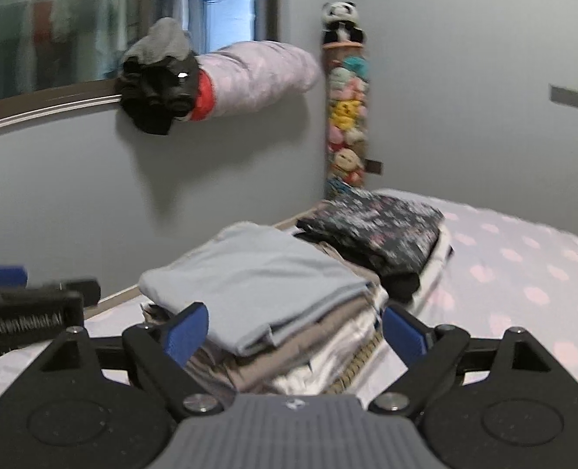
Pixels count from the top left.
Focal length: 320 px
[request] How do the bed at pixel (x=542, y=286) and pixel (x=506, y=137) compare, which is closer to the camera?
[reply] The bed at pixel (x=542, y=286) is closest.
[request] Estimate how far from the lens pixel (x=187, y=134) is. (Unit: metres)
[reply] Maybe 1.415 m.
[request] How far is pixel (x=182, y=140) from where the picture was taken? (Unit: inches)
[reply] 55.3 in, roughly.
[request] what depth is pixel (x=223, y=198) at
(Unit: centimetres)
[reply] About 169.2 cm from the camera.
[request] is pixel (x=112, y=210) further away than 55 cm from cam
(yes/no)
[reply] Yes
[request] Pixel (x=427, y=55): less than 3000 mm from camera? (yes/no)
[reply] Yes
